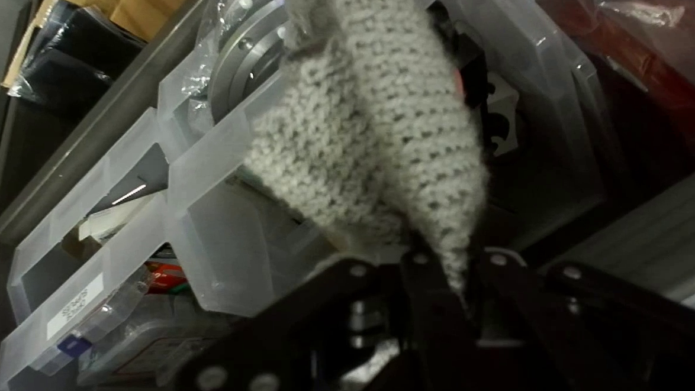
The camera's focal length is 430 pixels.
Please give distance of pixel (591, 193) from pixel (398, 190). Answer in cm.

35.1 centimetres.

Quick one: depth of pixel (26, 311) (cm)?

48.4 centimetres.

Find the real distance, not the image one, between pixel (169, 378) and pixel (452, 112). Answer in cm.

50.9 centimetres.

Which object lies further away from the lens, pixel (591, 193) or pixel (309, 90)?

Pixel (591, 193).

depth of pixel (169, 378)
Answer in cm.

51.1 centimetres.

Work out how far pixel (452, 112) is from the camera's viewpoint. Answer in cm.

13.1 centimetres.

How far off is pixel (309, 90) from pixel (26, 311) (cm)?

50.5 centimetres.

